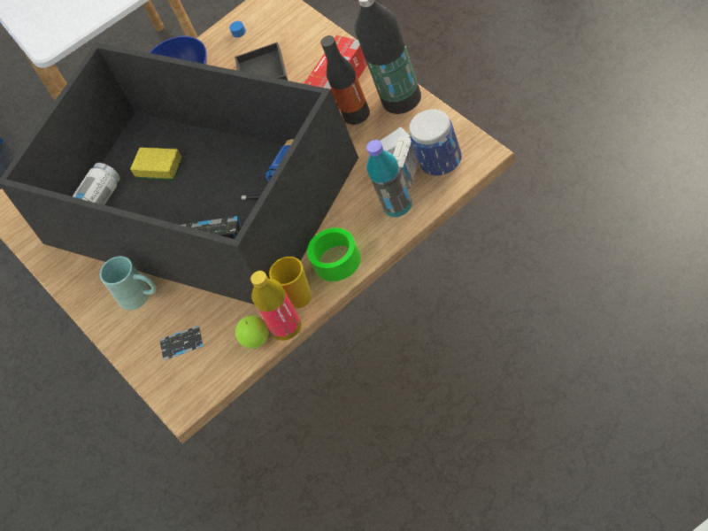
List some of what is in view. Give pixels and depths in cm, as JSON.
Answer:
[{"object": "bottle", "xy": [344, 84], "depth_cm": 295.7}, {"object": "cup", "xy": [292, 280], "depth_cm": 281.9}]

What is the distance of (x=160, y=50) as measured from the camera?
129.71 inches

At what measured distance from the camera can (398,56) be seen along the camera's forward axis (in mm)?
2917

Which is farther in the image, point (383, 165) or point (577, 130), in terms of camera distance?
point (577, 130)

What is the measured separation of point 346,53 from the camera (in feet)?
10.150

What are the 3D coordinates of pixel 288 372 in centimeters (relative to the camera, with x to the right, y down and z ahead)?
(-16.3, 26.4, 350.6)

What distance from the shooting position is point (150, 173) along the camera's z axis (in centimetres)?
309.9

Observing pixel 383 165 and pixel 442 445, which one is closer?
pixel 383 165

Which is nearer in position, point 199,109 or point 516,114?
point 199,109

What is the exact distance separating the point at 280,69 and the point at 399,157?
1.567 feet

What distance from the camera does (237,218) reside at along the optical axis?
115.87 inches

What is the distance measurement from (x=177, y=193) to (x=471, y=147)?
0.649 metres

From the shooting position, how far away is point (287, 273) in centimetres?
280.1

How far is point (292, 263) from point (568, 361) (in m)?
0.852

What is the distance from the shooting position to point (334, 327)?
3.547 m

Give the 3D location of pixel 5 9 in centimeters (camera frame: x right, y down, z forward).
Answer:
(-95.4, -70.2, 387.8)

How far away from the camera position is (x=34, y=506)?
3476 millimetres

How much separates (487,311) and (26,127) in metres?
1.633
